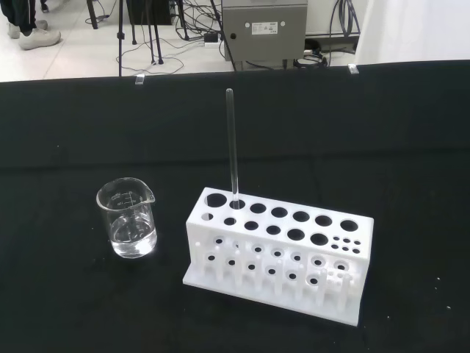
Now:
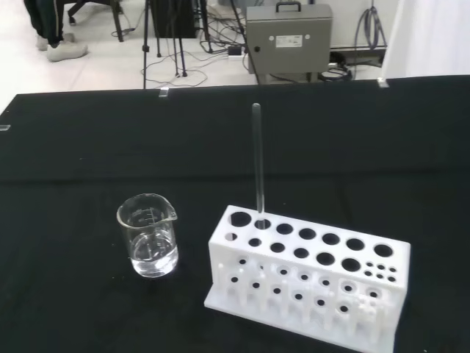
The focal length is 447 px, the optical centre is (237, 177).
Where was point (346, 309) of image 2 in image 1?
[315, 282]
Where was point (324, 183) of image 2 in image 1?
[296, 166]
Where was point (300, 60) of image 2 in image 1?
[276, 47]
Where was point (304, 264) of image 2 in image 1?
[276, 240]
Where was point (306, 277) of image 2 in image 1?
[279, 254]
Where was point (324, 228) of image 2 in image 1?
[295, 206]
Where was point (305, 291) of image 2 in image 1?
[277, 266]
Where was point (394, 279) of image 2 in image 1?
[358, 251]
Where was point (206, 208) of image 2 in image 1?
[184, 191]
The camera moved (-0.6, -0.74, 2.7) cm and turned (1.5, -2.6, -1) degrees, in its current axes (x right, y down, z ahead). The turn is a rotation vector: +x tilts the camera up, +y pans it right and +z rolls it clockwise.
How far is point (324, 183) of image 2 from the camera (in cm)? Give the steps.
Match in image 1: (296, 166)
Lens distortion: small
Corrected for the turn = (296, 166) rotated by (-1.5, 2.6, 1) degrees = (317, 179)
Disparity in x = 317 − 324 = -7 px, too small to triangulate
Depth by eye ≈ 75.6 cm
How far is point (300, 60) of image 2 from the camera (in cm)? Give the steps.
Match in image 1: (276, 47)
Lens distortion: small
Corrected for the turn = (276, 47) rotated by (-1.5, 2.6, 1) degrees = (298, 60)
Disparity in x = 298 − 300 = -2 px, too small to triangulate
Depth by eye ≈ 249.8 cm
